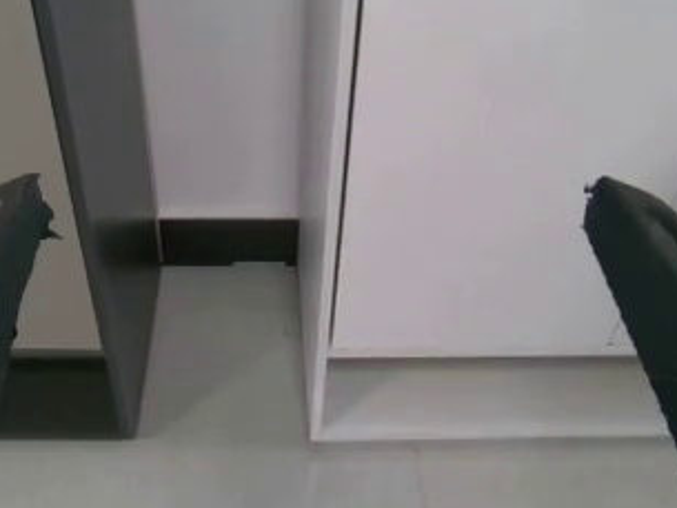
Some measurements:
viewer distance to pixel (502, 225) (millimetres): 547
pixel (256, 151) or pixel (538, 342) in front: pixel (538, 342)
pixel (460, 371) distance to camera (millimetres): 750
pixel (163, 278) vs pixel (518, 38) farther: pixel (163, 278)
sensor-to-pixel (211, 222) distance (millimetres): 838
